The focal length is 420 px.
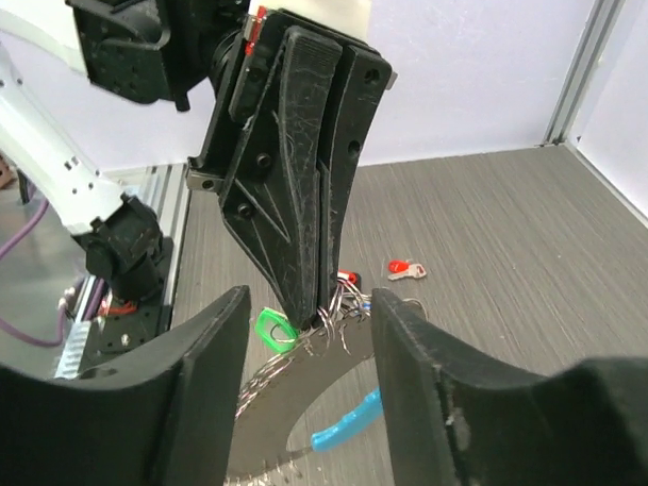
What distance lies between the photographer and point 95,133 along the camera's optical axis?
0.736 metres

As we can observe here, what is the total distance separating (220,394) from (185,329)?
0.019 meters

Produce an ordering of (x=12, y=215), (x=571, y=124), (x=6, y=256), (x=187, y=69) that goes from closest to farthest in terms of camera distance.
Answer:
(x=187, y=69), (x=6, y=256), (x=12, y=215), (x=571, y=124)

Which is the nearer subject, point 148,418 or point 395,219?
point 148,418

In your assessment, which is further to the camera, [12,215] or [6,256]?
[12,215]

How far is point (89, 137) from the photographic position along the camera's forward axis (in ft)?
2.431

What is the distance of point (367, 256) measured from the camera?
2.015 feet

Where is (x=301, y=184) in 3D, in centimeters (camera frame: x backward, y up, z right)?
(-17.8, 2.5, -1.0)

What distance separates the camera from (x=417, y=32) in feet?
2.235

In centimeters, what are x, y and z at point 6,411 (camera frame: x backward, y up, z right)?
(-3.8, -1.6, -3.0)

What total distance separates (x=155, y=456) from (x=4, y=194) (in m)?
0.901

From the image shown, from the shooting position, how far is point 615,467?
0.035 meters

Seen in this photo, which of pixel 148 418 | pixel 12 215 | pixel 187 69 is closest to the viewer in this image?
pixel 148 418

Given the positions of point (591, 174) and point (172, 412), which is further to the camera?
point (591, 174)

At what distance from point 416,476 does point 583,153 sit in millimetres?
867

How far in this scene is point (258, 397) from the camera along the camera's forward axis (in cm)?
19.2

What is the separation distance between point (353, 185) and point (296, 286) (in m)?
0.574

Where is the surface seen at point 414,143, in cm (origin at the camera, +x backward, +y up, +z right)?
(-82.9, 19.7, 17.8)

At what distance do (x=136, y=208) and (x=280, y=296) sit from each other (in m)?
0.372

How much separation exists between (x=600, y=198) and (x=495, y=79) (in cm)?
27.4

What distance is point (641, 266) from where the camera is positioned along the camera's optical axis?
1.907ft

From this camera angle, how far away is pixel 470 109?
792 millimetres

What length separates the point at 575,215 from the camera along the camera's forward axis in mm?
659
